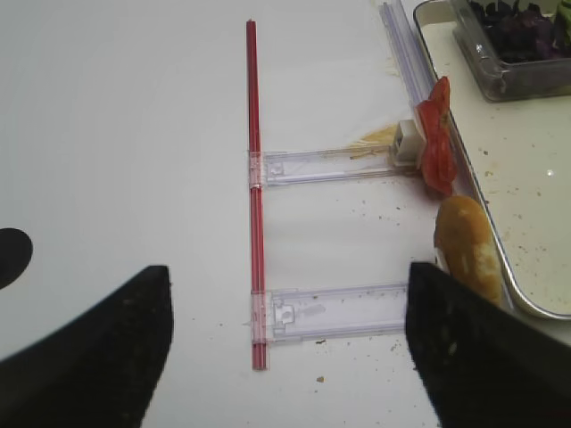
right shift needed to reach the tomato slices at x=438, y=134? Yep
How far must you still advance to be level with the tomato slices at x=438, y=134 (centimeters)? 23.9 cm
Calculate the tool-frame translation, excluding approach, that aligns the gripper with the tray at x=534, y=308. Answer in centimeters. 16.9 cm right / 11.2 cm down
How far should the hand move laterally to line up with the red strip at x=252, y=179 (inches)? 1.2 in left
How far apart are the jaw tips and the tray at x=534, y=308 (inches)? 9.9 in
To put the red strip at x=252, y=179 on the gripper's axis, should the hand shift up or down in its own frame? Down
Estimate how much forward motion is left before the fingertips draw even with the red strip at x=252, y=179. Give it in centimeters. 27.7 cm
